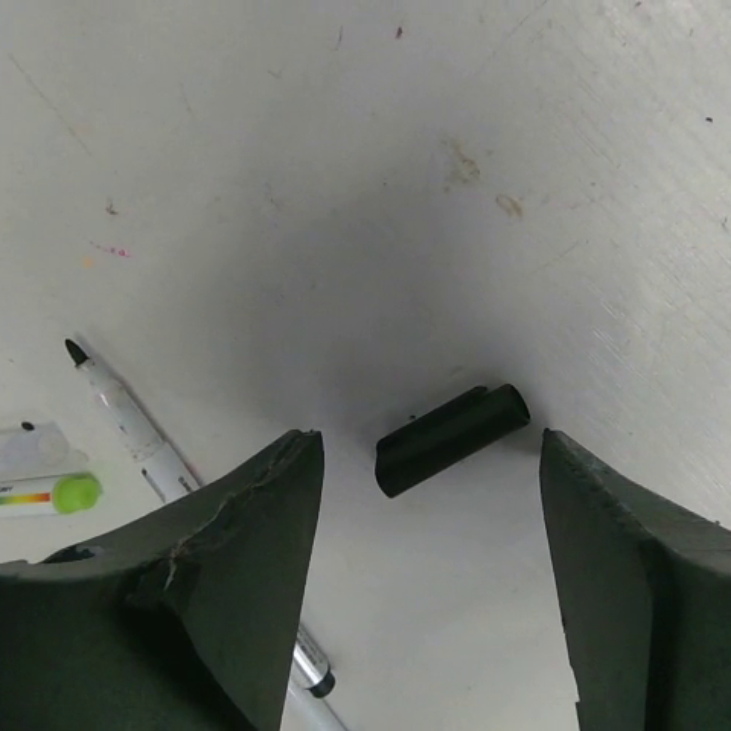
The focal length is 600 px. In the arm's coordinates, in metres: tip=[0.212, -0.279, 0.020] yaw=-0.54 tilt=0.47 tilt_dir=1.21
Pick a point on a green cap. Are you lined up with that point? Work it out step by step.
Green cap: at (78, 491)
Spot straight below the gripper: (428, 443)
Error right in the picture ≈ -0.102 m
Error up in the picture ≈ -0.023 m
Picture right, in the arm's axes = (cos(yaw), sin(yaw)) = (cos(-0.54), sin(-0.54)) = (0.858, -0.514)
Picture up, in the arm's axes = (-sin(yaw), cos(yaw)) = (0.514, 0.858)
Move = error right × picture right + error up × picture up = -0.102 × (0.858, -0.514) + (-0.023) × (0.514, 0.858) = (-0.099, 0.033) m
New position = tip + move = (0.212, -0.279) + (-0.099, 0.033) = (0.113, -0.246) m
Distance to move = √((-0.099)² + 0.033²) = 0.104 m
Lined up (within 0.02 m)? 0.104 ≥ 0.02, so no
